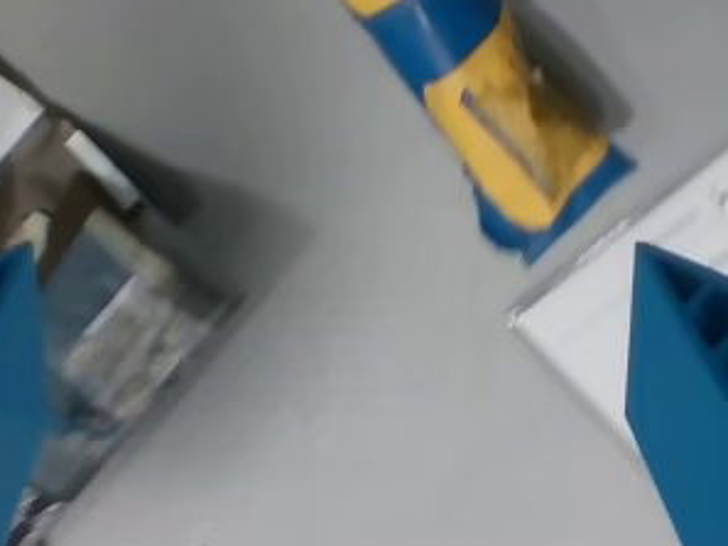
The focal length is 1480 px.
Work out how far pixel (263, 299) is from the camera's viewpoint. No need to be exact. 41cm
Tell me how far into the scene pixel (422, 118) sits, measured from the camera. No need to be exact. 39cm
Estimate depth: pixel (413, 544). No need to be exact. 45cm
